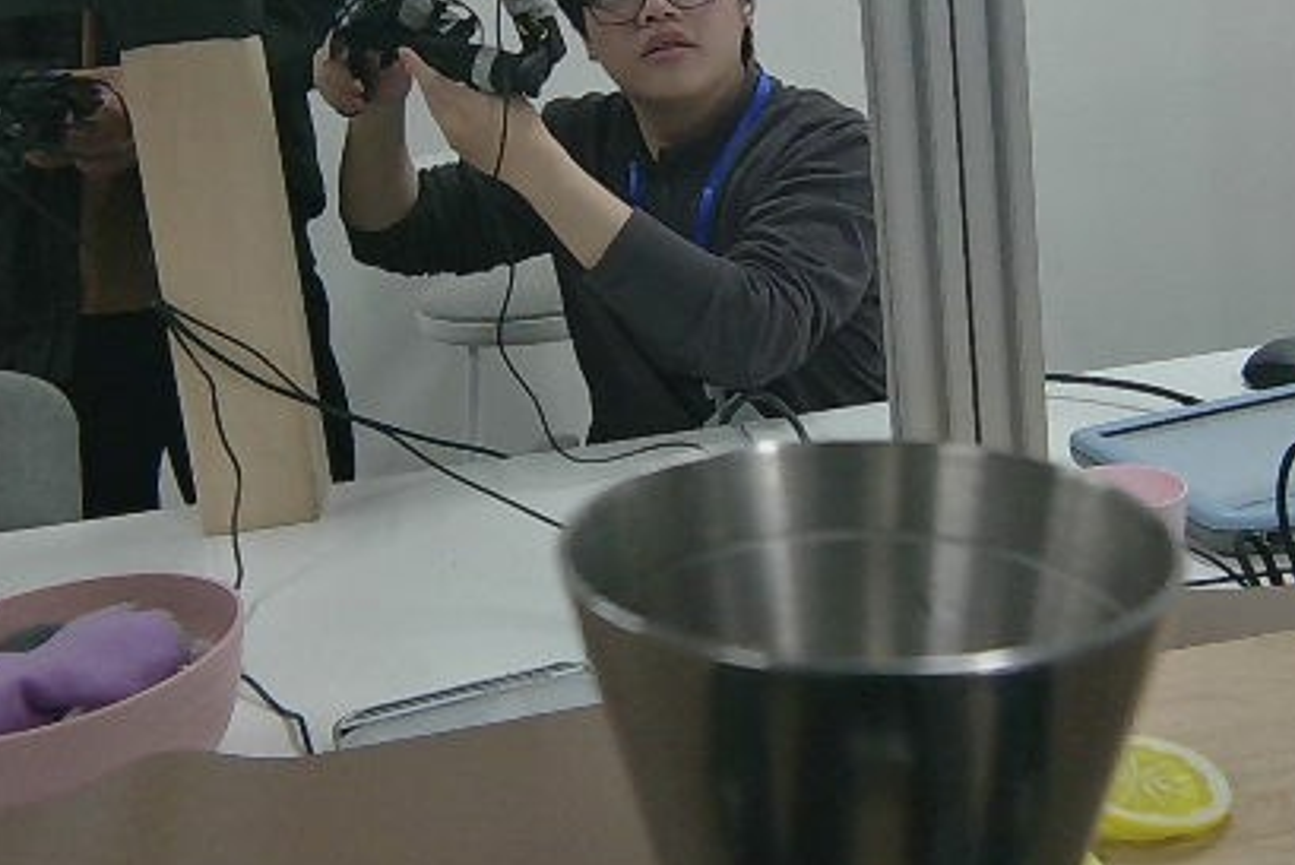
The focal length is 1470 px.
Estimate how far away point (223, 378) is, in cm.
115.7
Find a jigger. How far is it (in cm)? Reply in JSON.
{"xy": [850, 838], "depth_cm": 9.7}
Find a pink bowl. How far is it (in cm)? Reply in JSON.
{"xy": [182, 711], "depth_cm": 72.4}
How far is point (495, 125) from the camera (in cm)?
119.4
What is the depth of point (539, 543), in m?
1.109
